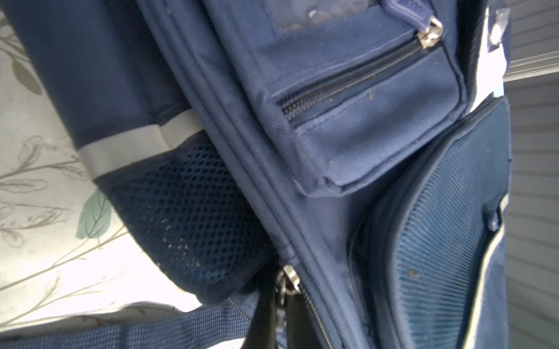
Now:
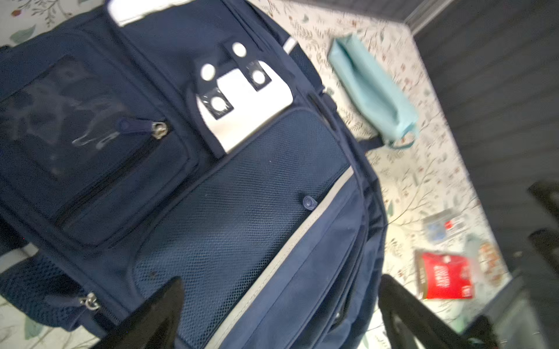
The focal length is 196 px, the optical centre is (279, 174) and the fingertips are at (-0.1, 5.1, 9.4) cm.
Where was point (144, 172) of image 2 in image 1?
[400, 90]
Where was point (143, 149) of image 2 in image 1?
[401, 52]
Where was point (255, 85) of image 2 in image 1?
[489, 43]
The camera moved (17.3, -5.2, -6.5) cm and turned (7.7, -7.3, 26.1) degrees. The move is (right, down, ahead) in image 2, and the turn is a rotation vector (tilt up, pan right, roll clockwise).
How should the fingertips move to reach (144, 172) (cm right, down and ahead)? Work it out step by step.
In image 1: (400, 90)
Lens distortion: small
Without the rotation = (400, 90) rotated by (-7.7, 7.3, -26.1) degrees = (381, 64)
Disparity in x = 381 − 144 = 237 px
Pixels from centre = 381 − 279 = 102 px
Depth = (focal length × move right − pixels from centre × move ahead) ÷ disparity = (196 × 17.3 − 102 × (-6.5)) ÷ 237 = (3390.8 − (-663)) ÷ 237 = 4053.8 ÷ 237 = 17.1 cm
Right of the camera = (x − centre x) × depth ÷ focal length = (144 − 279) × 17.1 ÷ 196 = -11.8 cm
Down from the camera = (y − centre y) × depth ÷ focal length = (172 − 174) × 17.1 ÷ 196 = -0.2 cm
From the fingertips = (right, down, depth) − fingertips = (-11.8, -0.2, 17.1) − (-0.1, 5.1, 9.4) = (-11.7, -5.3, 7.7) cm
Between the fingers? no
